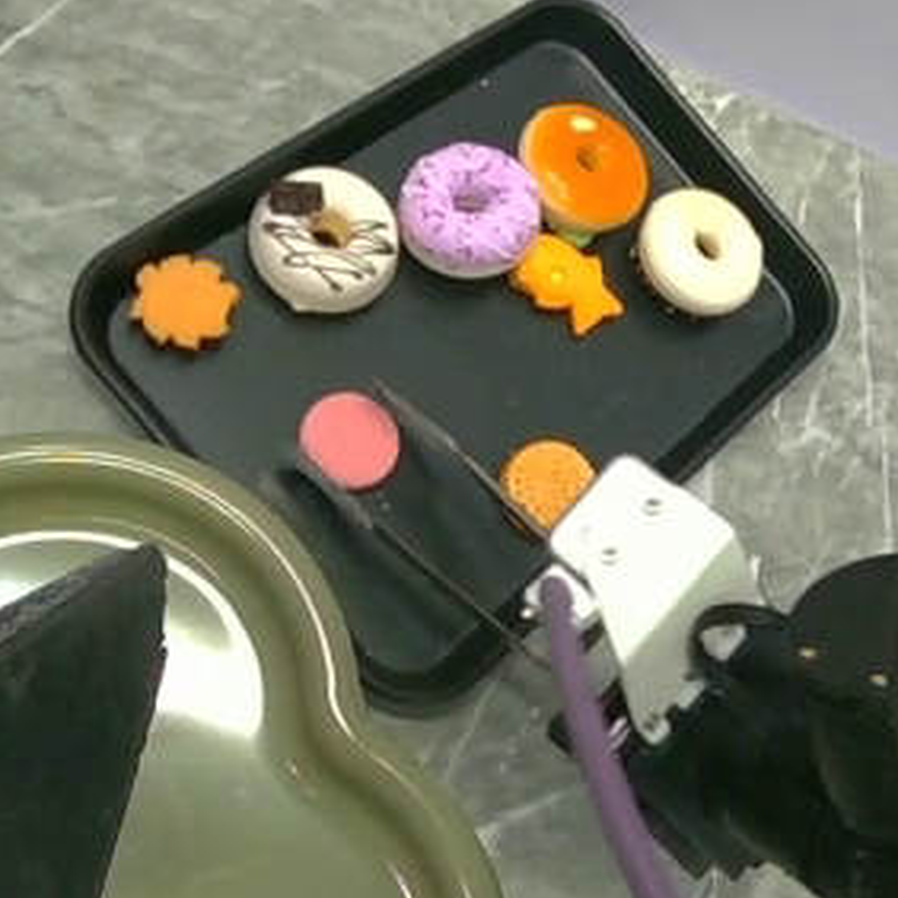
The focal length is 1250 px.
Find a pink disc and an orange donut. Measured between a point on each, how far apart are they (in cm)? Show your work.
Pink disc: at (348, 437), depth ≈ 56.0 cm
Orange donut: at (584, 163), depth ≈ 63.3 cm
Difference across the image ≈ 17.5 cm
Depth difference = 63.3 − 56.0 = 7.3 cm
Total distance = √(difference across the image² + depth difference²) = √(17.5² + 7.3²) = 19.0 cm
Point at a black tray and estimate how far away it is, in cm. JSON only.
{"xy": [769, 348], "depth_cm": 67.7}
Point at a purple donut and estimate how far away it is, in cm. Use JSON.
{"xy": [469, 208], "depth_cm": 60.2}
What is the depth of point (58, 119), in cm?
56.0
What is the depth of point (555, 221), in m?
0.626
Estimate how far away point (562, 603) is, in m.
0.361
